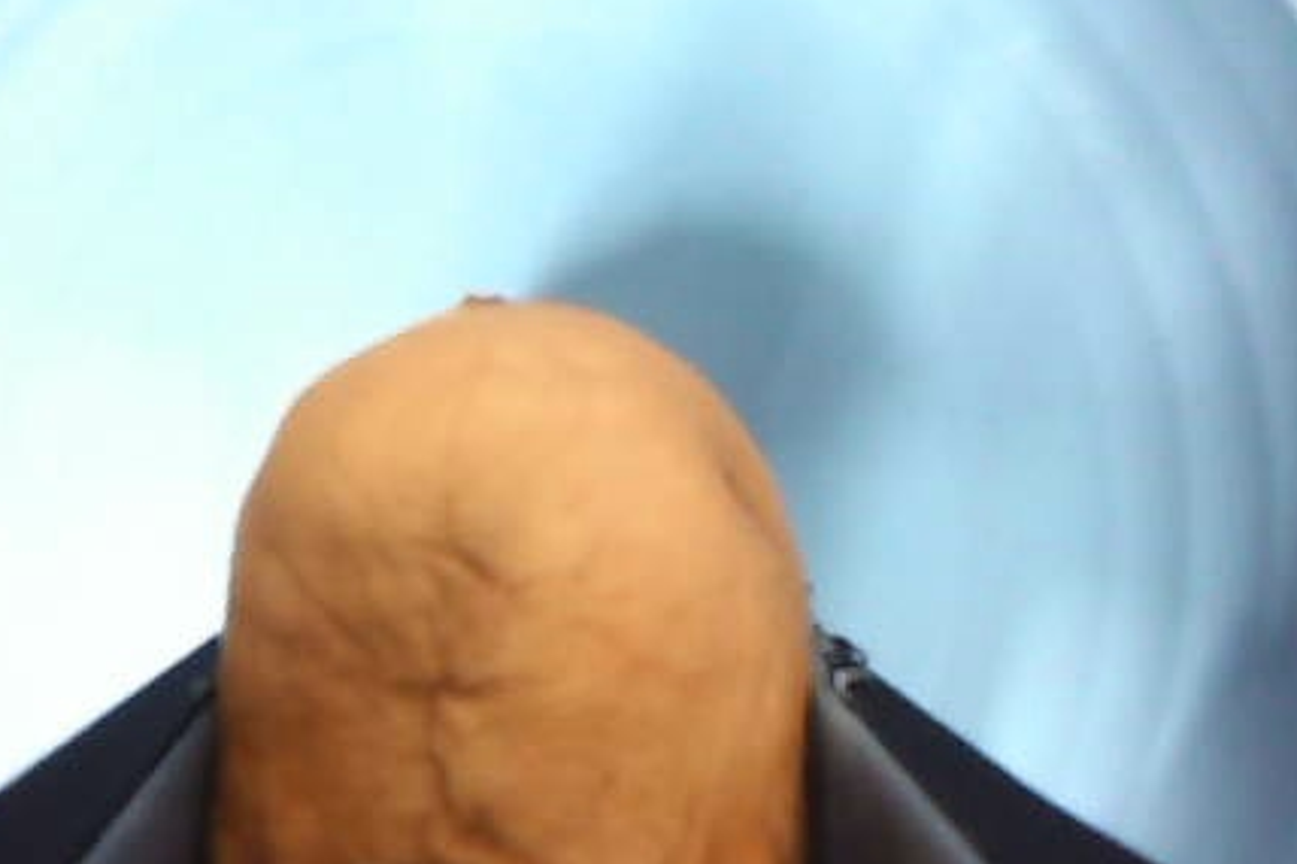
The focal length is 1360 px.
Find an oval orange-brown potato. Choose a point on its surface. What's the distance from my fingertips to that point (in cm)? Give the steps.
Where the fingertips would meet: pixel (517, 665), depth ~ 13.4 cm
Oval orange-brown potato: pixel (516, 671), depth ~ 9.3 cm
Forward = object depth - fingertip depth = 9.3 - 13.4 = -4.1 cm
Right of the fingertips ~ 0.0 cm
Down from the fingertips ~ -0.7 cm
Distance = sqrt(forward**2 + right**2 + down**2) = sqrt((-4.1)**2 + 0.0**2 + (-0.7)**2) = 4.2 cm
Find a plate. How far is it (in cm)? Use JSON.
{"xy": [180, 34], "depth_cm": 16.1}
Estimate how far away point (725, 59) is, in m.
0.153
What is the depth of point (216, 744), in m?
0.109
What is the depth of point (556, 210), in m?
0.158
